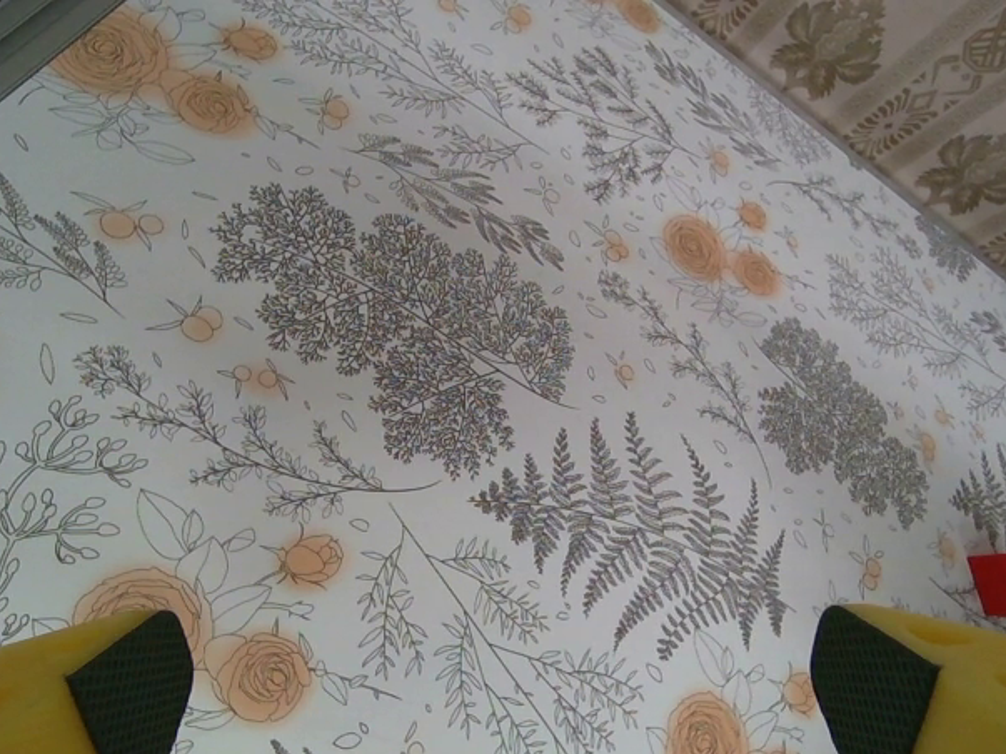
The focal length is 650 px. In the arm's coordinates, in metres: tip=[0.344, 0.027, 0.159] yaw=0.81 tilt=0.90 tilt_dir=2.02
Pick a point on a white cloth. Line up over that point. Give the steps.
White cloth: pixel (449, 334)
Spot straight below the gripper: (326, 647)
Error right in the picture ≈ 0.041 m
Error up in the picture ≈ 0.123 m
Picture right, in the arm's axes = (cos(yaw), sin(yaw)) = (cos(0.81), sin(0.81)) = (0.689, 0.724)
Picture up, in the arm's axes = (-sin(yaw), cos(yaw)) = (-0.724, 0.689)
Move = error right * picture right + error up * picture up = 0.041 * (0.689, 0.724) + 0.123 * (-0.724, 0.689) = (-0.061, 0.114) m
Goal = tip + move = (0.344, 0.027) + (-0.061, 0.114) = (0.283, 0.141) m
Length of the move = sqrt((-0.061)^2 + 0.114^2) = 0.129 m
Lined up to begin with (within 0.02 m)? 0.129 >= 0.02, so no
